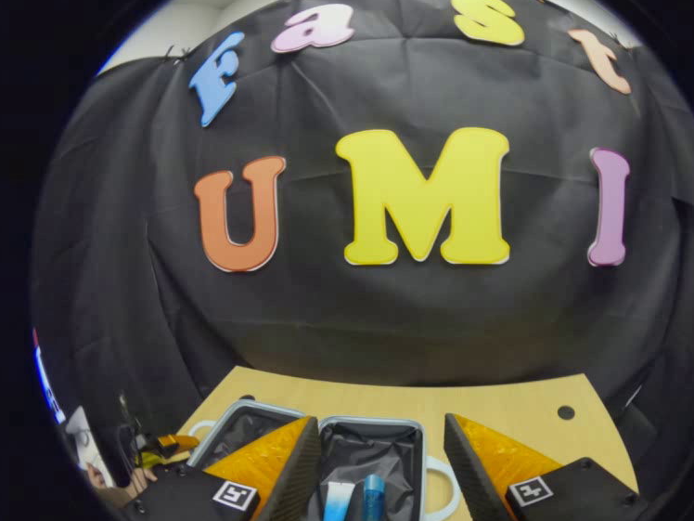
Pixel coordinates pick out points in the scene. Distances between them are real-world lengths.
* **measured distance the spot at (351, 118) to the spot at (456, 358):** 0.71 m
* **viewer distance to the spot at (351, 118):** 0.63 m
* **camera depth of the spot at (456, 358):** 0.70 m
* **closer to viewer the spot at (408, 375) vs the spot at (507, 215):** The spot at (507, 215)
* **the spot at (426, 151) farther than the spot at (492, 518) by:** 0.55 m
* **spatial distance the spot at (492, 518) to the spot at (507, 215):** 0.65 m
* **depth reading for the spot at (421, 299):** 0.68 m
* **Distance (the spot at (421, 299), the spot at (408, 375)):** 0.25 m
